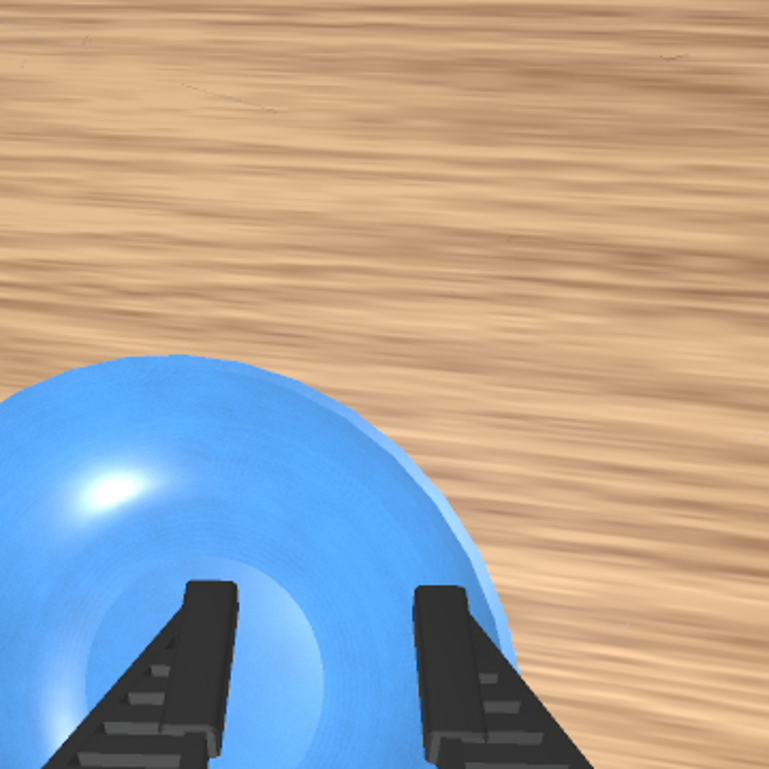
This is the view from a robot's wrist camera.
Q1. How far is it from the fingertips to the bowl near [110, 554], in millimeters? Leave out the unit.
A1. 171

Q2. How far ahead of your fingertips is point [50, 421], counting only the way the gripper faces, in millimeters? Leave out the unit.
A2. 113

Q3. Give the lateral move that would center the gripper on point [417, 289]. Answer in millimeters. Leave out the unit. Count right as positive.
A3. +29

Q4. Do you know how far the fingertips are from point [560, 629], in millimeters? Leave out the unit.
A4. 159

Q5. Is point [50, 421] located on the left relative to the gripper in this image? Yes or no?
A5. Yes.

